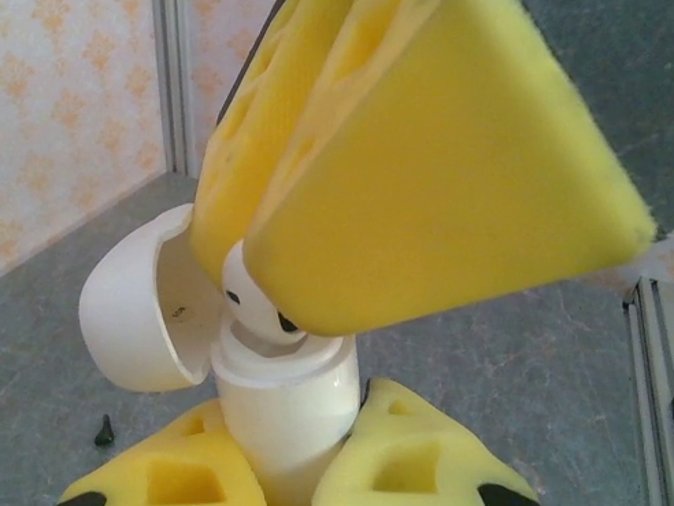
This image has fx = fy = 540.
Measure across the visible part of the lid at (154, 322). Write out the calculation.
Real size ≈ 2.2 cm
Opposite edges: (126, 237), (177, 388)
Size in pixels = √((177 − 126)² + (388 − 237)²) = 159 px
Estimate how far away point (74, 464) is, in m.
0.45
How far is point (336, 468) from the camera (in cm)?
6.4
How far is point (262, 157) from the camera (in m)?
0.09
